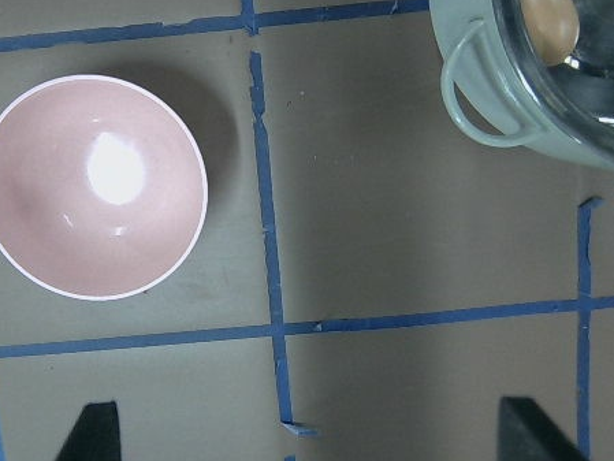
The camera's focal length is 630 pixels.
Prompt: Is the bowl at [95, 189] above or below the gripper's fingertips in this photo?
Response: above

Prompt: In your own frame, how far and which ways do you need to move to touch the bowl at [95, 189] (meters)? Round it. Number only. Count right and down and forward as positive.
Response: (-0.13, -0.02, 0.32)

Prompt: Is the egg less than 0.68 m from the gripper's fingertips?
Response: yes

